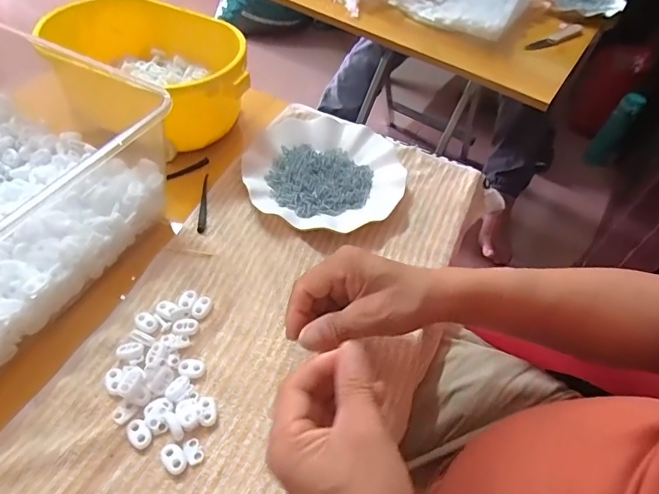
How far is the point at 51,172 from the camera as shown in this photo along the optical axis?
17.26 inches

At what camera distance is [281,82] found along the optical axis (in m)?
1.785

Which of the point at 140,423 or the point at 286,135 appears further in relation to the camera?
the point at 286,135

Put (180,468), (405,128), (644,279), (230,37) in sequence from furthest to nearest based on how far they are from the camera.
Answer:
1. (405,128)
2. (230,37)
3. (644,279)
4. (180,468)

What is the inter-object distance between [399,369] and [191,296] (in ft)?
0.660

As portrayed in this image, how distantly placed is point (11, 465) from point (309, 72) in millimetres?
1632

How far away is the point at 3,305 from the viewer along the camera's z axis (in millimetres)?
337

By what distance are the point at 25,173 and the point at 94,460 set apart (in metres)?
0.297

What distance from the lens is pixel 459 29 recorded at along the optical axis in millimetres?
804

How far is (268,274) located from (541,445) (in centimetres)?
26.8

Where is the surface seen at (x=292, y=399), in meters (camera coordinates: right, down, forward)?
(-0.023, 0.097, 0.284)

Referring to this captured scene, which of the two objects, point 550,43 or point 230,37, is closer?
point 230,37

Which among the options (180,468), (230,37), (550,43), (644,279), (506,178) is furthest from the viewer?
(506,178)

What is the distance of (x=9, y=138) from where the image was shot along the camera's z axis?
47.5 cm

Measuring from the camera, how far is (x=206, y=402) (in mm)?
358

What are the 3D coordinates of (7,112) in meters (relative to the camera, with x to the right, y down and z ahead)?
(-0.348, -0.146, 0.480)

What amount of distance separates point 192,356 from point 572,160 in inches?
52.05

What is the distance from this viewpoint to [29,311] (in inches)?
13.65

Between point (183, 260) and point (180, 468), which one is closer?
point (180, 468)

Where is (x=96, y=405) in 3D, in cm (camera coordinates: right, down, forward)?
(-18.4, 12.5, 35.2)

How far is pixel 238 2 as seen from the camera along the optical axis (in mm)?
1639

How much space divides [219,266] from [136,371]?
124 millimetres

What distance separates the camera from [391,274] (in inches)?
13.28
